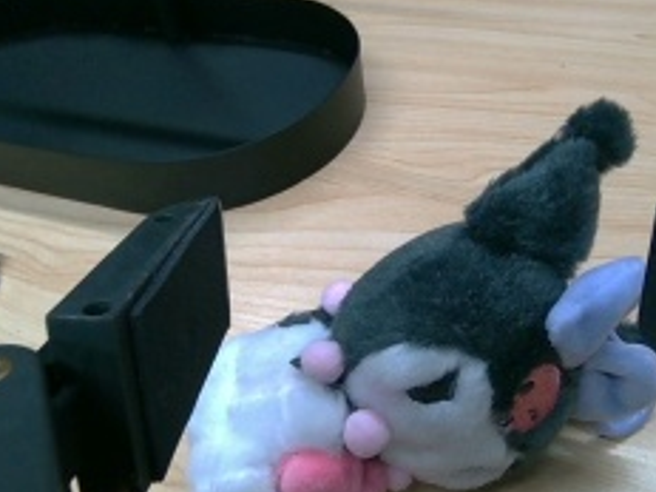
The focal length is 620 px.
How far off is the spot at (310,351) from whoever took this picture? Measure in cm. Approximately 13.7 centimeters
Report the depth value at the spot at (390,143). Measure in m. Approximately 0.286 meters
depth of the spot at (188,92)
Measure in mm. Approximately 343 millimeters
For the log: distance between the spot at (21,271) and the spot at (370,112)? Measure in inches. Approximately 6.7 inches
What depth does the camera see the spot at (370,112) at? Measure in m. Approximately 0.306 meters
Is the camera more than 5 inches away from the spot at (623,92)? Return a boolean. True
